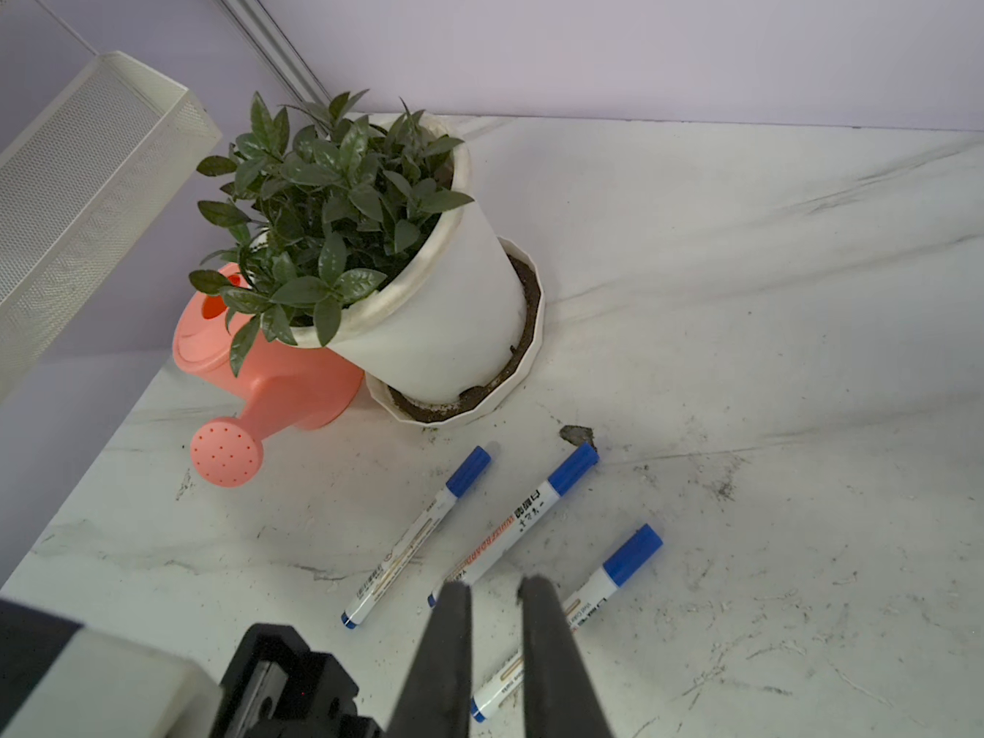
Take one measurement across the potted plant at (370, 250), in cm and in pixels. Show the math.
Real size ≈ 23.6 cm
Opposite edges: (198, 204), (538, 295)
Size in pixels = √((538 - 198)² + (295 - 204)²) = 352 px
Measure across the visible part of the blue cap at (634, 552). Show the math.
Real size ≈ 3.4 cm
Opposite edges: (609, 577), (655, 532)
Size in pixels = √((655 - 609)² + (577 - 532)²) = 64 px
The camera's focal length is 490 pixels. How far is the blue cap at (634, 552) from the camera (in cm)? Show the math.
Depth = focal length × real size / size in pixels = 490 × 3.4 / 64 = 26.0 cm
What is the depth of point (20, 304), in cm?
40.5
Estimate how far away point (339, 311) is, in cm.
24.4
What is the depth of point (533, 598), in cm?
8.7
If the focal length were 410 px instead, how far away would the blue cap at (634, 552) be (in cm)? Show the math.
Depth = focal length × real size / size in pixels = 410 × 3.4 / 64 = 21.8 cm
